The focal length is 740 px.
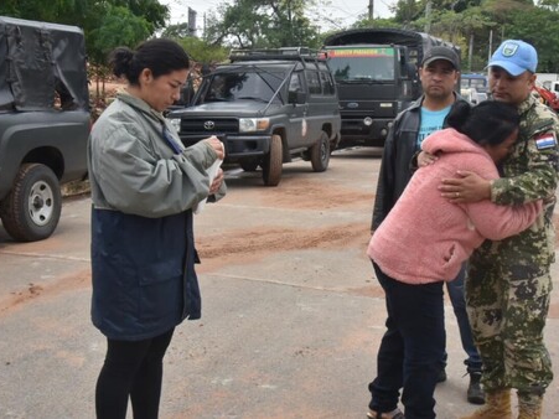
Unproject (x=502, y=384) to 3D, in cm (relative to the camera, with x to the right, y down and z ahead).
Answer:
(103, 81, 344)

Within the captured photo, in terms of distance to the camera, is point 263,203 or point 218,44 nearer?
point 263,203

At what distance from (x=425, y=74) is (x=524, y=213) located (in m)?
1.05

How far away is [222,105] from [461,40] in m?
49.1

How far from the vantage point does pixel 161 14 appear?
14524 mm

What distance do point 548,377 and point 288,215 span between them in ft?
21.2

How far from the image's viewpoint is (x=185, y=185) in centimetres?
263

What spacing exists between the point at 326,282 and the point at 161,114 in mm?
3757

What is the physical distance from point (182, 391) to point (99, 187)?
1.76m

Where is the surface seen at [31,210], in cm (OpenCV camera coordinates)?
(-256, 1, 755)

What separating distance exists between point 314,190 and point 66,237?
499 centimetres

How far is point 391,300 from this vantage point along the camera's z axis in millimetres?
3085

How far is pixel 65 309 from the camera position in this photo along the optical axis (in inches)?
213

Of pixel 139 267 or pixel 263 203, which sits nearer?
pixel 139 267

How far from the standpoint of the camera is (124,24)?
11.9m

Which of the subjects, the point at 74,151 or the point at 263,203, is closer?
the point at 74,151

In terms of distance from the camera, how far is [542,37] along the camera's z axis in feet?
223

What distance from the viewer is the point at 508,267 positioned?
10.4 feet

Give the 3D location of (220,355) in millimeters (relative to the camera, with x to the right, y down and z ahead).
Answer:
(-368, 900, 4554)

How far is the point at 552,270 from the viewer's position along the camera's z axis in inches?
272

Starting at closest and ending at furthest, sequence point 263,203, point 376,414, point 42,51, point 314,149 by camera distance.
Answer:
point 376,414
point 42,51
point 263,203
point 314,149

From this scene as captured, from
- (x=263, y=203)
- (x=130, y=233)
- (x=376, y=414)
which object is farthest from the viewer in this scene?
(x=263, y=203)

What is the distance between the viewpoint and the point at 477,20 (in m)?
57.8
